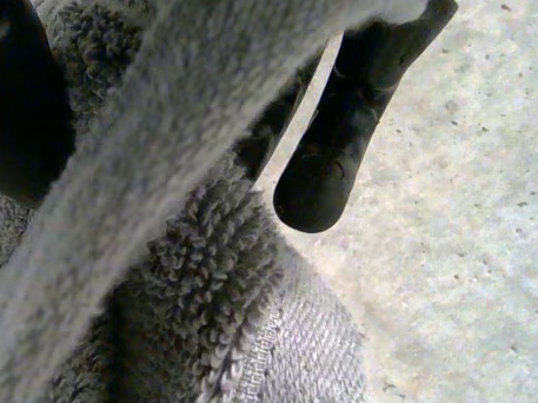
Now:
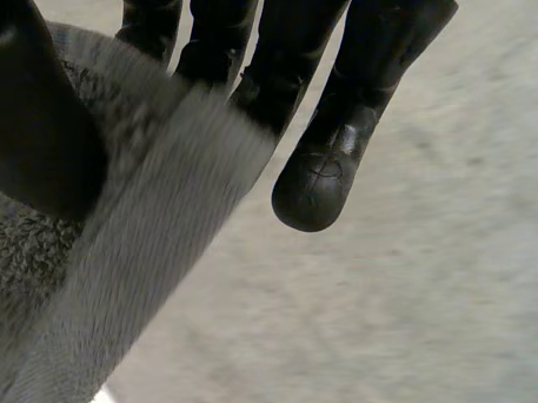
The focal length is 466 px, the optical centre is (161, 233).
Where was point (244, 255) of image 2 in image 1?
[423, 217]
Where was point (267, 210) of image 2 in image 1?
[447, 163]
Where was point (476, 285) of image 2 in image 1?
out of view
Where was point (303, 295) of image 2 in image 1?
[505, 255]
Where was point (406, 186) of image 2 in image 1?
out of view
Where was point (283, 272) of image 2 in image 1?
[475, 232]
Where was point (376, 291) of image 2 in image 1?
out of view
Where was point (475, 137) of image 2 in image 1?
out of view
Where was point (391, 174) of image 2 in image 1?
out of view
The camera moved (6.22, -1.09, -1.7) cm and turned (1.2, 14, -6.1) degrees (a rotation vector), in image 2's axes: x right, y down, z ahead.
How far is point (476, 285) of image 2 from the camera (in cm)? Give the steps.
In image 1: out of view, so can't triangulate
Depth by eye ≈ 58.8 cm
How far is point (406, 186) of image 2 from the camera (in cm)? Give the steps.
In image 1: out of view, so can't triangulate
Depth by eye ≈ 61.3 cm
